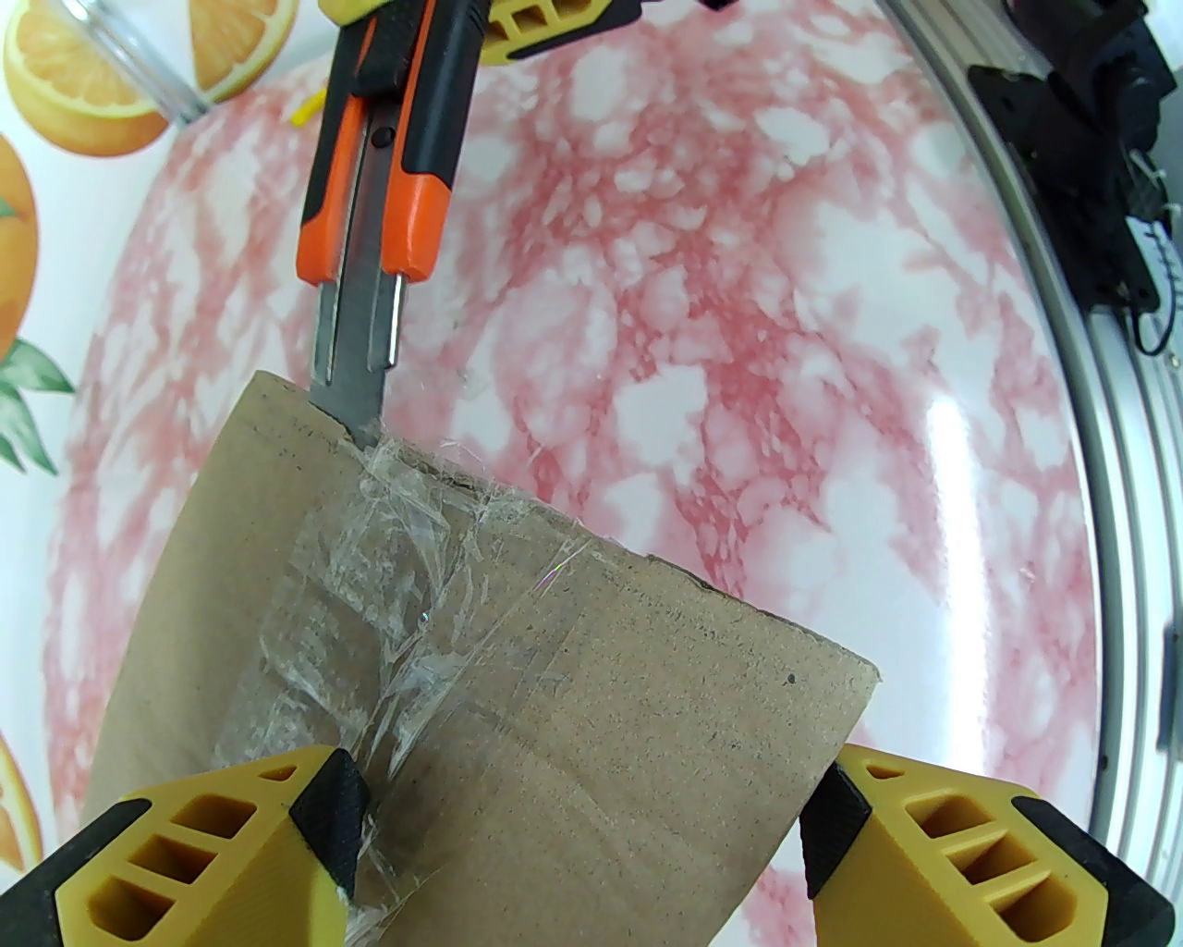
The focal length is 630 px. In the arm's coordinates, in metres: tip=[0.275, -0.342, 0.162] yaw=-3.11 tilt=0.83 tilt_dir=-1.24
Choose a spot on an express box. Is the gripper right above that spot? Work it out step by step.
Express box: at (572, 704)
Where the gripper would land: (544, 764)
Error right in the picture ≈ 0.006 m
Error up in the picture ≈ 0.011 m
Picture right, in the arm's axes = (cos(yaw), sin(yaw)) = (cos(-3.11), sin(-3.11)) = (-1.000, -0.032)
Picture up, in the arm's axes = (-sin(yaw), cos(yaw)) = (0.032, -1.000)
Move = error right × picture right + error up × picture up = 0.006 × (-1.000, -0.032) + 0.011 × (0.032, -1.000) = (-0.006, -0.011) m
Goal = tip + move = (0.275, -0.342) + (-0.006, -0.011) = (0.269, -0.353) m
Distance to move = √((-0.006)² + (-0.011)²) = 0.013 m
Lined up (within 0.02 m)? 0.013 < 0.02, so yes
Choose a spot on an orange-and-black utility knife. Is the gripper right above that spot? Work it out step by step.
Orange-and-black utility knife: at (379, 166)
Where the gripper would land: (544, 764)
Error right in the picture ≈ -0.028 m
Error up in the picture ≈ 0.112 m
Picture right, in the arm's axes = (cos(yaw), sin(yaw)) = (cos(-3.11), sin(-3.11)) = (-1.000, -0.032)
Picture up, in the arm's axes = (-sin(yaw), cos(yaw)) = (0.032, -1.000)
Move = error right × picture right + error up × picture up = -0.028 × (-1.000, -0.032) + 0.112 × (0.032, -1.000) = (0.032, -0.111) m
Goal = tip + move = (0.275, -0.342) + (0.032, -0.111) = (0.307, -0.453) m
Distance to move = √(0.032² + (-0.111)²) = 0.116 m
Lined up (within 0.02 m)? 0.116 ≥ 0.02, so no
